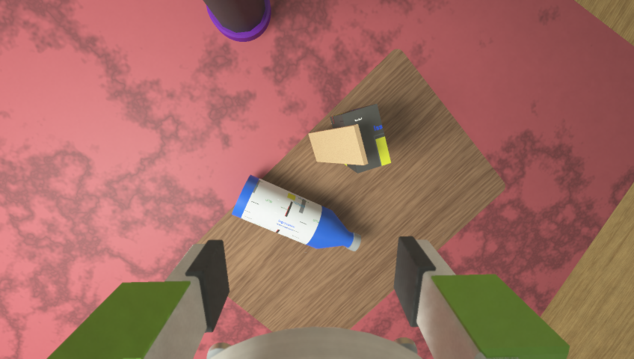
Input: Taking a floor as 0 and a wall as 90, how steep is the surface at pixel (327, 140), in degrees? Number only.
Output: 71
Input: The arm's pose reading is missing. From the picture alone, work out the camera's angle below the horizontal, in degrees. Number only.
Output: 77
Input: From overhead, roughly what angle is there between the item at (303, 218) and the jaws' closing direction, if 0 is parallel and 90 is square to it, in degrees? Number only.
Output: 26
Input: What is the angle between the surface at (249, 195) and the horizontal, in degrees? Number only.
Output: 22
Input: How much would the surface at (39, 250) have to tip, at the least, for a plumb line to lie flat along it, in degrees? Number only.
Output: 90
